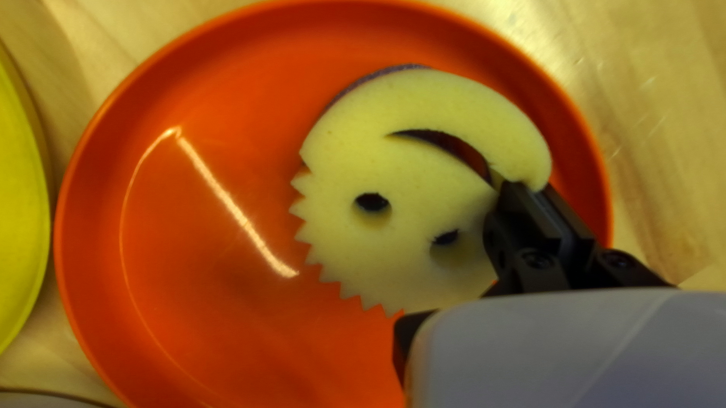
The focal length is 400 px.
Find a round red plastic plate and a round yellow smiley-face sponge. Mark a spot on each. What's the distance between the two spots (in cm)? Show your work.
Round red plastic plate: pixel (174, 227), depth ≈ 18.9 cm
Round yellow smiley-face sponge: pixel (408, 173), depth ≈ 14.7 cm
Offset in the image plane ≈ 10.7 cm
Depth offset = 18.9 - 14.7 = 4.2 cm
Straight-line distance = sqrt(offset in the image plane^2 + depth offset^2) = sqrt(10.7^2 + 4.2^2) = 11.5 cm
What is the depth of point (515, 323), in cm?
7.3
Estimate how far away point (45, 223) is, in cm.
16.2
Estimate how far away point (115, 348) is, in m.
0.194
